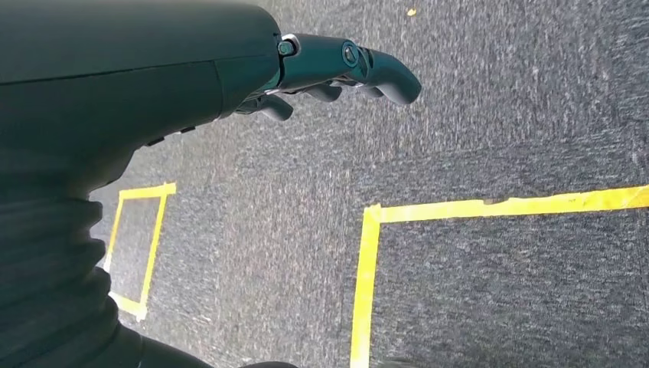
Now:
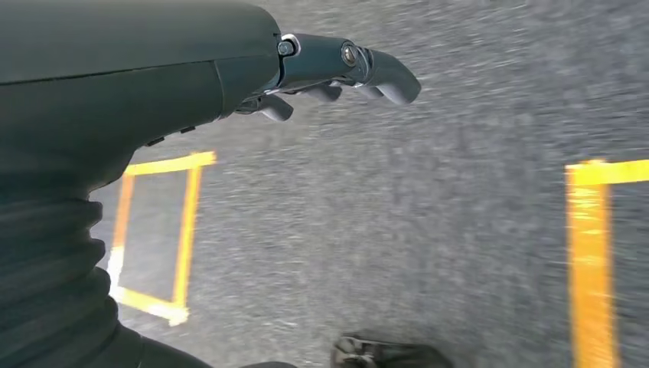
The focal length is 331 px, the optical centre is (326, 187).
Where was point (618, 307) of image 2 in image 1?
out of view
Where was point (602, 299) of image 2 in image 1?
out of view
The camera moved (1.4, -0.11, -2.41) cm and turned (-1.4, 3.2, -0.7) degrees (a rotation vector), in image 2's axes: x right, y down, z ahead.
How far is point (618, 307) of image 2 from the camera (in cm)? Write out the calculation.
In image 1: out of view, so can't triangulate
Estimated depth ≈ 40.3 cm
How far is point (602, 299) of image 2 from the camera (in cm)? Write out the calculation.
In image 1: out of view, so can't triangulate
Estimated depth ≈ 41.1 cm
